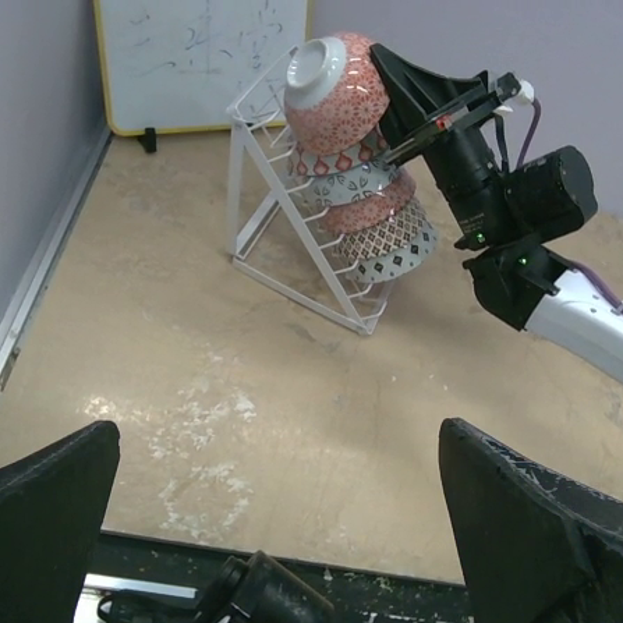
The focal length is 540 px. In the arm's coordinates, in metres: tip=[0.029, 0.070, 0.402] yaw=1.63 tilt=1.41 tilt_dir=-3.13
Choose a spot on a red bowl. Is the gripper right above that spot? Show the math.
Red bowl: pixel (336, 91)
Where the gripper would land: (158, 605)
Error right in the picture ≈ 0.076 m
Error up in the picture ≈ 0.379 m
Picture right, in the arm's axes = (cos(yaw), sin(yaw)) = (cos(1.63), sin(1.63)) = (-0.059, 0.998)
Picture up, in the arm's axes = (-sin(yaw), cos(yaw)) = (-0.998, -0.059)
Move = error right · picture right + error up · picture up = 0.076 · (-0.059, 0.998) + 0.379 · (-0.998, -0.059) = (-0.383, 0.053) m
Target = tip + move = (0.029, 0.070) + (-0.383, 0.053) = (-0.354, 0.123) m
Length of the move = √((-0.383)² + 0.053²) = 0.387 m
Lined up (within 0.02 m)? 0.387 ≥ 0.02, so no
